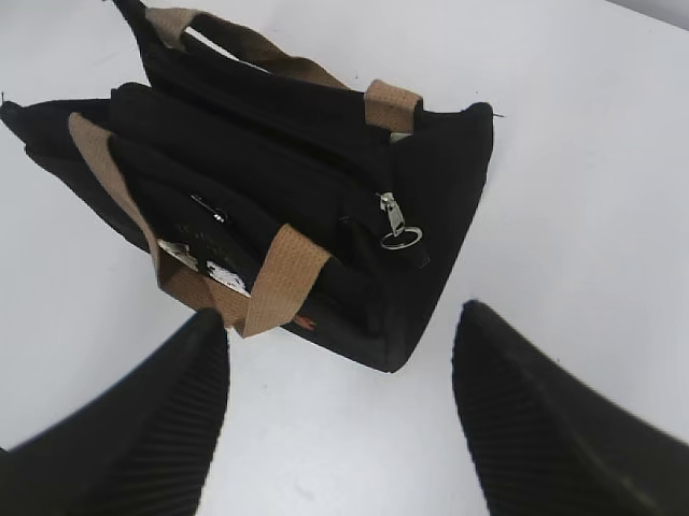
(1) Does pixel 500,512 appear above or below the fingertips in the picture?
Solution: below
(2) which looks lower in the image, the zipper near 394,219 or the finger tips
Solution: the finger tips
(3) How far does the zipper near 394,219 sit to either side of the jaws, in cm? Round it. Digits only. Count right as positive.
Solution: +3
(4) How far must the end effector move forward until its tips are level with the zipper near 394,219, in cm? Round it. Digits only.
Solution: 14
